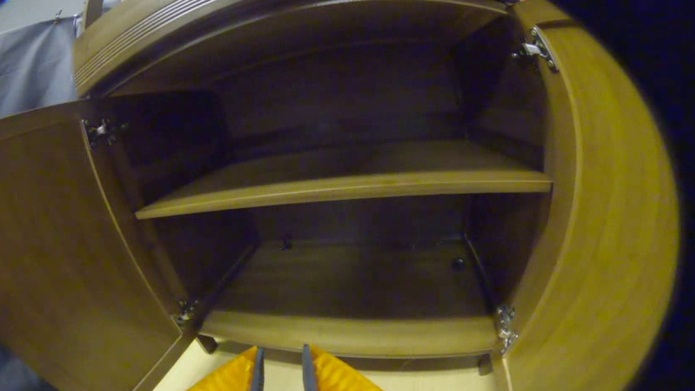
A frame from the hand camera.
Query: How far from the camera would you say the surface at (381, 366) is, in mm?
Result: Approximately 404 mm
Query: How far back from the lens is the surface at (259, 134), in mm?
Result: Approximately 551 mm
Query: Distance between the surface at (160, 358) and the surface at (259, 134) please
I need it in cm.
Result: Approximately 54.0 cm
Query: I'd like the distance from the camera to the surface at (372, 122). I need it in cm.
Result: Approximately 51.6 cm
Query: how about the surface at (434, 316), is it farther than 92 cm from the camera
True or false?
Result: False
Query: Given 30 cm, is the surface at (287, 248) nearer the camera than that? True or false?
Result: False
